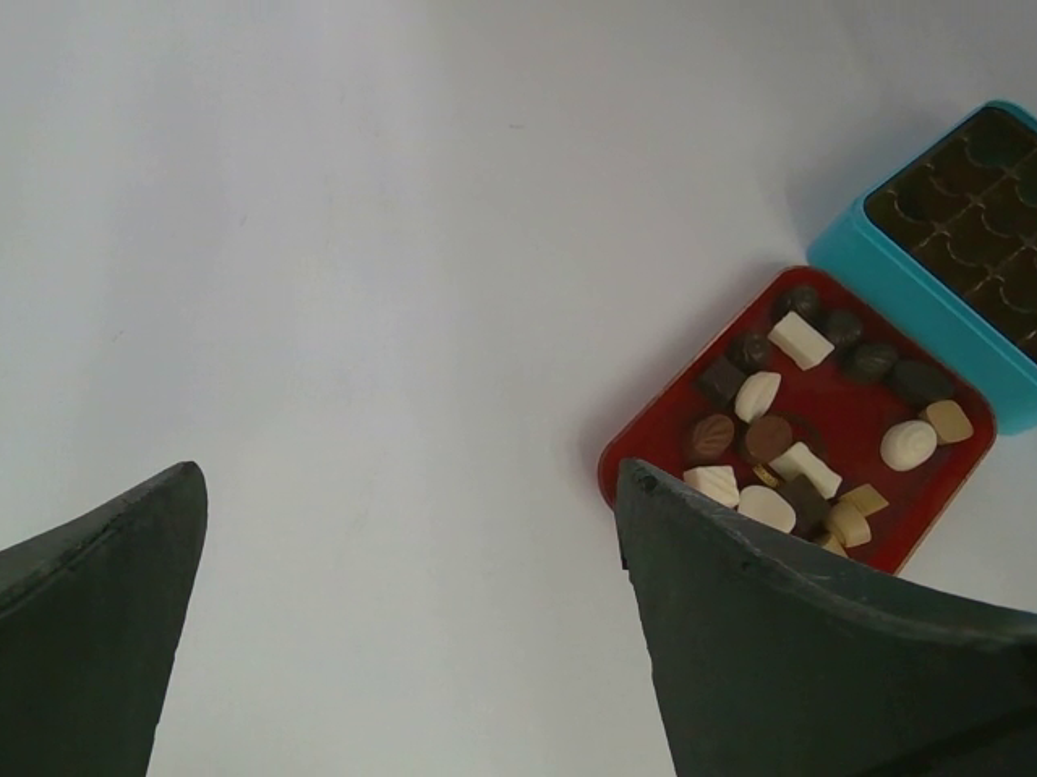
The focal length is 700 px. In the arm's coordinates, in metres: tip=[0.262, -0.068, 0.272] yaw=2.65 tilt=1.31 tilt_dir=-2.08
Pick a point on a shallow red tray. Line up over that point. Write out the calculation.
Shallow red tray: pixel (840, 413)
Spot straight below the gripper: (384, 619)
Gap right in the picture ≈ 0.297 m
Gap up in the picture ≈ 0.129 m
Picture right, in the arm's axes = (cos(yaw), sin(yaw)) = (cos(2.65), sin(2.65)) = (-0.882, 0.472)
Picture up, in the arm's axes = (-sin(yaw), cos(yaw)) = (-0.472, -0.882)
Move = gap right × picture right + gap up × picture up = 0.297 × (-0.882, 0.472) + 0.129 × (-0.472, -0.882) = (-0.323, 0.026) m
Goal = tip + move = (0.262, -0.068) + (-0.323, 0.026) = (-0.061, -0.042) m
Length of the move = √((-0.323)² + 0.026²) = 0.324 m
Lined up before the move (within 0.02 m)? 0.324 ≥ 0.02, so no
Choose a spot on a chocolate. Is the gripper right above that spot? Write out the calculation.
Chocolate: pixel (712, 433)
Spot straight below the gripper: (384, 619)
Gap right in the picture ≈ 0.200 m
Gap up in the picture ≈ 0.108 m
Picture right, in the arm's axes = (cos(yaw), sin(yaw)) = (cos(2.65), sin(2.65)) = (-0.882, 0.472)
Picture up, in the arm's axes = (-sin(yaw), cos(yaw)) = (-0.472, -0.882)
Move = gap right × picture right + gap up × picture up = 0.200 × (-0.882, 0.472) + 0.108 × (-0.472, -0.882) = (-0.227, -0.001) m
Goal = tip + move = (0.262, -0.068) + (-0.227, -0.001) = (0.035, -0.069) m
Length of the move = √((-0.227)² + (-0.001)²) = 0.227 m
Lined up (within 0.02 m)? 0.227 ≥ 0.02, so no
